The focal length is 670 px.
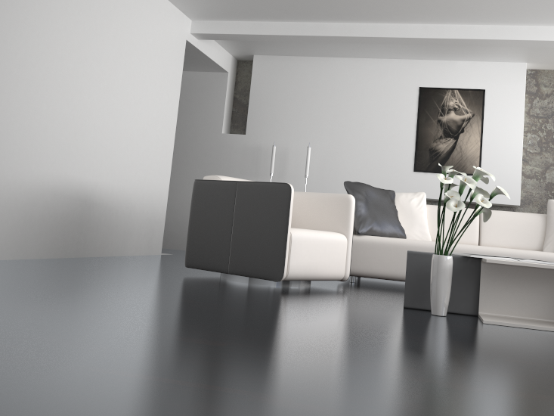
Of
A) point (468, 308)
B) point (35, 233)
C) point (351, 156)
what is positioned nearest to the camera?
point (468, 308)

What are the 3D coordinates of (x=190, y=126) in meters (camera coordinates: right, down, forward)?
(-1.10, -1.03, 8.40)

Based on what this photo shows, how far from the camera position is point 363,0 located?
5901 millimetres

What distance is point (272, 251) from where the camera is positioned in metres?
4.19

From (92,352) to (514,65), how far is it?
677cm

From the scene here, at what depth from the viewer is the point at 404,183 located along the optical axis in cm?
768

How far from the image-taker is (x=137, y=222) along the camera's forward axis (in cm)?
630

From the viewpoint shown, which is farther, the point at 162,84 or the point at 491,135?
the point at 491,135

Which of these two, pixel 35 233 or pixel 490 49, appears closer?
pixel 35 233

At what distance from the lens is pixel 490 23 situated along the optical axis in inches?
243

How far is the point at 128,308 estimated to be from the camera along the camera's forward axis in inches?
107

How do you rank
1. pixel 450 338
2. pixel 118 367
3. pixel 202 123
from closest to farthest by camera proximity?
pixel 118 367
pixel 450 338
pixel 202 123

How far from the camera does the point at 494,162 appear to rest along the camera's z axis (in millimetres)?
7441

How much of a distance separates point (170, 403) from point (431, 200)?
675 centimetres

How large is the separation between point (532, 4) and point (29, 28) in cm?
411

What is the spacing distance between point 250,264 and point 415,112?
4110 mm

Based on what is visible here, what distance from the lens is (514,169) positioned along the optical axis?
738 cm

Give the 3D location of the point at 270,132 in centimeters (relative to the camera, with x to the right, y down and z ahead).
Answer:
(-8, -92, 813)

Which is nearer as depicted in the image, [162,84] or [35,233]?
[35,233]

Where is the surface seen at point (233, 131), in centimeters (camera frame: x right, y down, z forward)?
(-55, -98, 854)

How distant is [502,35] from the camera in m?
6.21

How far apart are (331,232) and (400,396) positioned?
9.68 ft

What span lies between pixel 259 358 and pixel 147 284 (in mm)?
1943
